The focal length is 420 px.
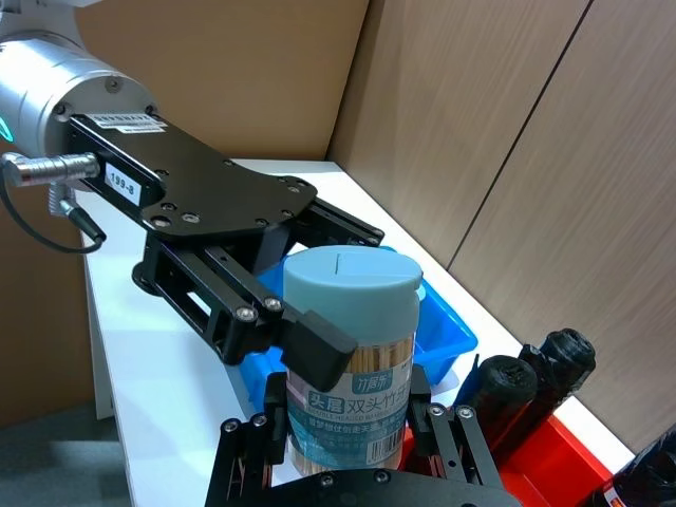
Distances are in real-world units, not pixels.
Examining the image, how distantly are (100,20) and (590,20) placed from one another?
2.052ft

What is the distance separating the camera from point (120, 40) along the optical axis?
0.595 metres

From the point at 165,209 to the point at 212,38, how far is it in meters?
0.627

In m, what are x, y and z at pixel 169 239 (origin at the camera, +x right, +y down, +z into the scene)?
(-0.051, -0.005, 0.127)

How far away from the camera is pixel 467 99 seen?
0.613m

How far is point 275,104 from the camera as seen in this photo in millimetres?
780

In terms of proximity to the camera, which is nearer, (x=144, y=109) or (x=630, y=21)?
(x=144, y=109)

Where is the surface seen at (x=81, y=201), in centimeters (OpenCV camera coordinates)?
(-35.3, -7.4, 57.4)

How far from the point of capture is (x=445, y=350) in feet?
1.377

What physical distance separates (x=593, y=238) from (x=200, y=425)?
0.474 meters

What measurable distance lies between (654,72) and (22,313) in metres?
1.010

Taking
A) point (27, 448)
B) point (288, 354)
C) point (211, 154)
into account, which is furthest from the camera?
point (27, 448)

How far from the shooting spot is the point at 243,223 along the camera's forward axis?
0.147m

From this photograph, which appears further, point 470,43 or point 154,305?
point 470,43

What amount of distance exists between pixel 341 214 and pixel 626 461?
1.635 ft

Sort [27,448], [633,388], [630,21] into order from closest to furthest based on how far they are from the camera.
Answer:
[630,21]
[633,388]
[27,448]

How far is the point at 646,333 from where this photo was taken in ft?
1.490

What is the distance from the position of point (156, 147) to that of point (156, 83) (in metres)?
0.575

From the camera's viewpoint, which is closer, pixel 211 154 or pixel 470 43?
pixel 211 154

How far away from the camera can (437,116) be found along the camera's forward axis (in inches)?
26.02

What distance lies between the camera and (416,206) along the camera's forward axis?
0.723m

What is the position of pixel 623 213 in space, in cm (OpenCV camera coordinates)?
(32.1, -4.5, 46.1)

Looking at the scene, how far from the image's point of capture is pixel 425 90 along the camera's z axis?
2.214 feet
